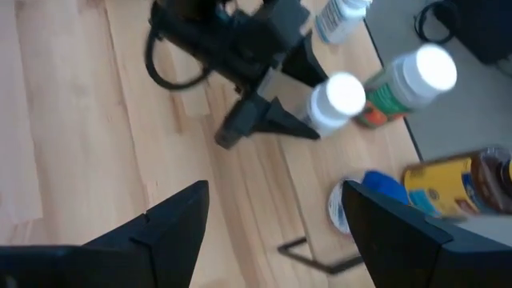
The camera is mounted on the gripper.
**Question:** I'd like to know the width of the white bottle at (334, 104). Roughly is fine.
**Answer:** about 45 mm

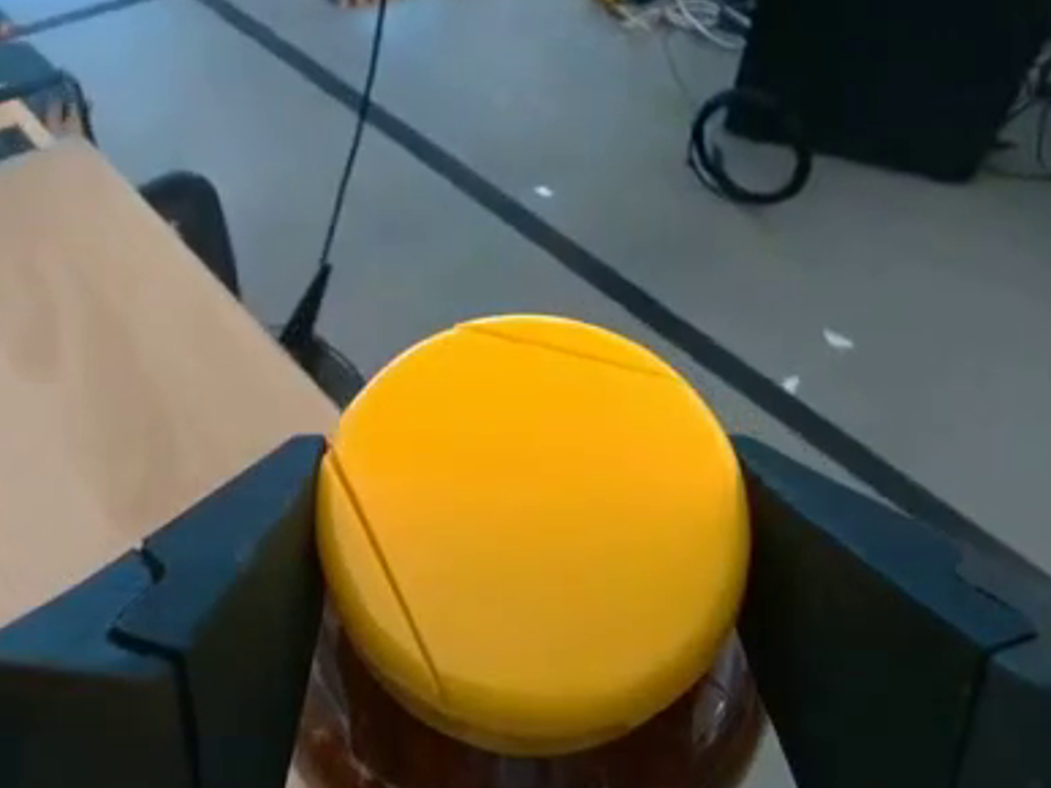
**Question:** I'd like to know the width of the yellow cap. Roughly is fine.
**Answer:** about 43 mm

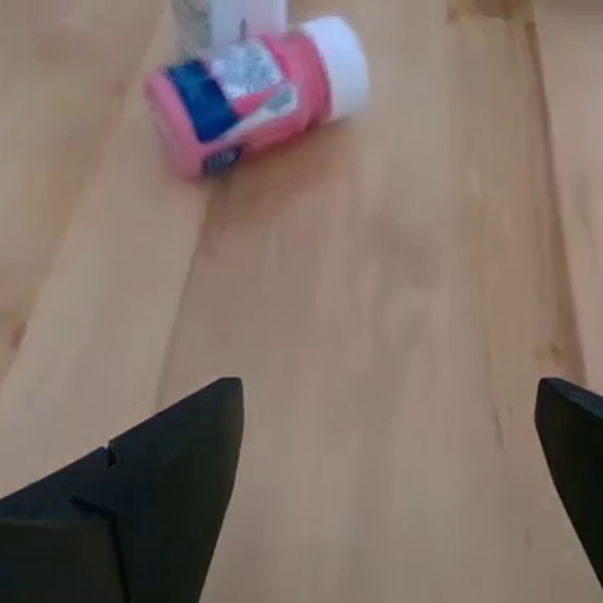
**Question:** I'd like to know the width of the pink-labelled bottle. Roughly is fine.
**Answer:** about 37 mm

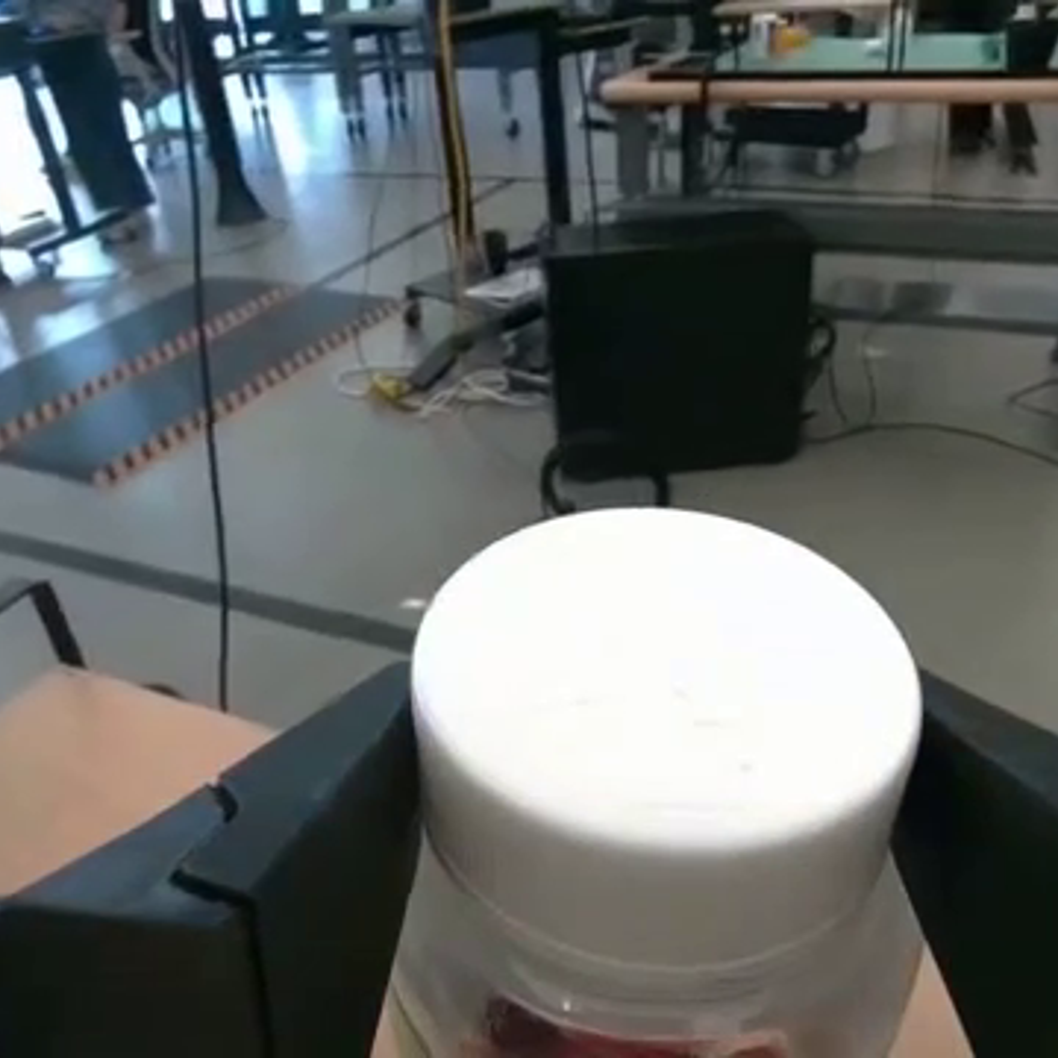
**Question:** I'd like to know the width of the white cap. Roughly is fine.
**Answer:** about 44 mm

